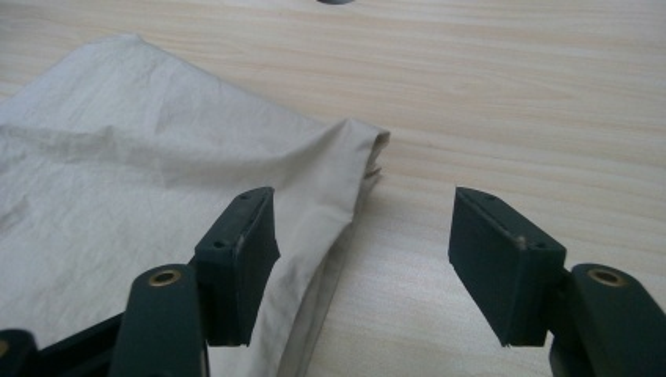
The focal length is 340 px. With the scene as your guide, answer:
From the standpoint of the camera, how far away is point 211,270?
0.222 ft

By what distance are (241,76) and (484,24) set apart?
0.580ft

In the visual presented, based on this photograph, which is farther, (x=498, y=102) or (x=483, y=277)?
(x=498, y=102)

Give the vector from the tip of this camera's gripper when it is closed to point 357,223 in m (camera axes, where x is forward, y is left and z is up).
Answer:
(0.067, -0.004, -0.012)

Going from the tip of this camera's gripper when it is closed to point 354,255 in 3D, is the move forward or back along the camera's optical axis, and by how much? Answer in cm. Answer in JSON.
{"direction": "forward", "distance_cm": 5.9}

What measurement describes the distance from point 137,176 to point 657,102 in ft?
0.922

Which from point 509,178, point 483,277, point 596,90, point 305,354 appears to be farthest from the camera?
point 596,90

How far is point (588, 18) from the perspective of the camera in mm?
232

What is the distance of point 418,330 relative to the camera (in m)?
0.152

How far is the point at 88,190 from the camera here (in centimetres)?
15.3

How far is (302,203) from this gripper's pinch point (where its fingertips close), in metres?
0.051

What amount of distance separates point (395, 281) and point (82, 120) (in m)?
0.158

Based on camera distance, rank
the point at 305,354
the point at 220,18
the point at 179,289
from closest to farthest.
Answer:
the point at 179,289 < the point at 305,354 < the point at 220,18

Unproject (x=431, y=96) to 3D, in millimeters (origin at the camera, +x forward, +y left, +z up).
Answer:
(215, -62, 58)

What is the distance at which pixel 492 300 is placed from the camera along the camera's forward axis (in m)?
0.080

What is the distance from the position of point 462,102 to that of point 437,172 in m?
0.053

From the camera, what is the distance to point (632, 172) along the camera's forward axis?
6.94 inches

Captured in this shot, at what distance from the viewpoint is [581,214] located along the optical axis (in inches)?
6.64

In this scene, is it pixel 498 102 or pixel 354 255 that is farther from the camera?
pixel 498 102

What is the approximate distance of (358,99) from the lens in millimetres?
220

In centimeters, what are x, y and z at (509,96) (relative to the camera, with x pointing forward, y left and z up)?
(20.8, -10.8, 5.6)

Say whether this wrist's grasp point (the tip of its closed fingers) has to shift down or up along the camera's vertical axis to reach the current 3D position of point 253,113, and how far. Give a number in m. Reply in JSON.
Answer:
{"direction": "up", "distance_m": 0.041}

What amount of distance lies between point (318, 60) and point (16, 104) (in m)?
0.167

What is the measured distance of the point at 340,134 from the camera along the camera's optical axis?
14.8 cm

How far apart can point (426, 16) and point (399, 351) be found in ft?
0.744

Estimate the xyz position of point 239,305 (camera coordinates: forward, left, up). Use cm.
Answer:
(7.0, 1.9, -2.4)

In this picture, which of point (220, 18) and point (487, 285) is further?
point (220, 18)
